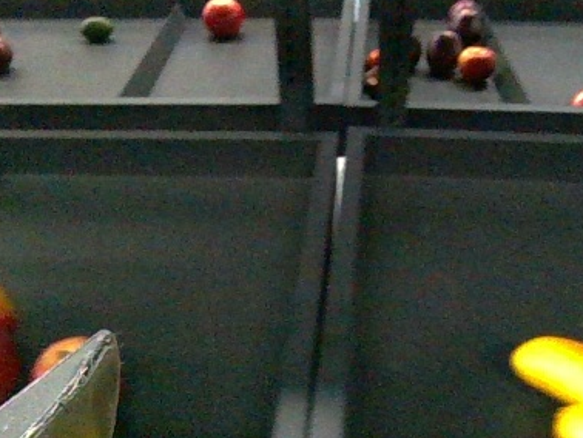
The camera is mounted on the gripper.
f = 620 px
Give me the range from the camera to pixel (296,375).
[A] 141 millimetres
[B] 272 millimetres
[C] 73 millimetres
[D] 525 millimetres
[D] 525 millimetres

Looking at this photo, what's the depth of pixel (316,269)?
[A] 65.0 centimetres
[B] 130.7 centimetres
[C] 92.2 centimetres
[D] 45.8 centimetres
[A] 65.0 centimetres

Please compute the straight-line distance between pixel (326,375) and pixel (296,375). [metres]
0.025 metres

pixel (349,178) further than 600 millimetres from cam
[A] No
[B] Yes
[B] Yes

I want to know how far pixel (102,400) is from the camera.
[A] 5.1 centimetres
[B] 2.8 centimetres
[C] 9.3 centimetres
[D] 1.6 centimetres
[C] 9.3 centimetres

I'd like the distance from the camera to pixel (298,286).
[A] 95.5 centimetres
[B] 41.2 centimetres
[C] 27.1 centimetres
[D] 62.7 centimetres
[D] 62.7 centimetres

